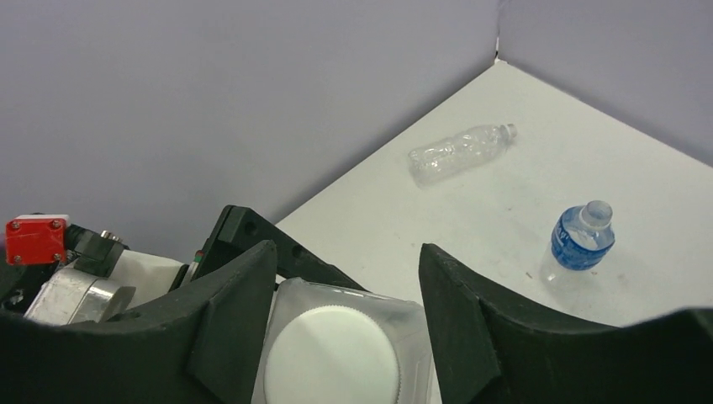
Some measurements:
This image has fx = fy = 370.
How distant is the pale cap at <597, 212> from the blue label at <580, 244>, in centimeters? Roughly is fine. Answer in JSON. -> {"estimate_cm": 5}
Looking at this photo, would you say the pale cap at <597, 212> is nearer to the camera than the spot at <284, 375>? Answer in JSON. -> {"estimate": false}
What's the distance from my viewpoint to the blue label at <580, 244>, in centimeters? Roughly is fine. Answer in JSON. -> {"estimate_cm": 43}
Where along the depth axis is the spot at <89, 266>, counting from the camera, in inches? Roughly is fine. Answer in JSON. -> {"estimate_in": 6}
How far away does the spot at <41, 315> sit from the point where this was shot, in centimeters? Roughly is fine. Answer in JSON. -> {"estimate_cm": 14}
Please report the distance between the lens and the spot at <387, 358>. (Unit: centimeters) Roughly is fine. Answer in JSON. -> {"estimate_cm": 10}
